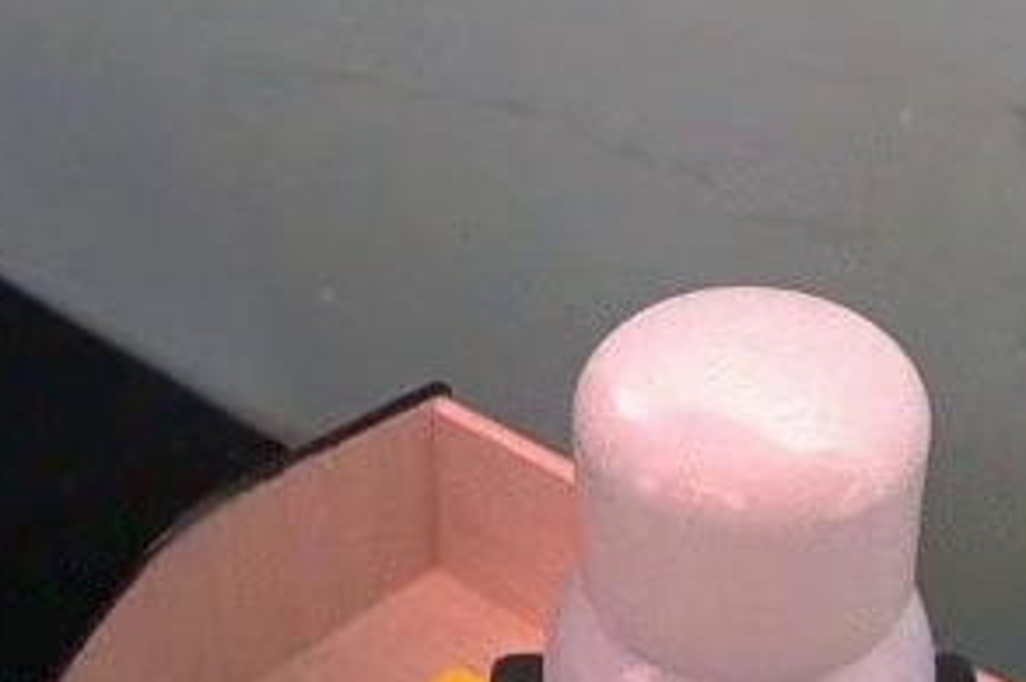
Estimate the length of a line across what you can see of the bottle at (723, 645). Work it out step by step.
Real span ≈ 3.9 cm
Endpoints: (546, 648), (928, 643)
Span in the image = √((928 − 546)² + (648 − 643)²) = 382 px
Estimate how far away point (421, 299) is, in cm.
50.3
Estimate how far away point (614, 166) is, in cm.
41.9
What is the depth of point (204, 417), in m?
0.603
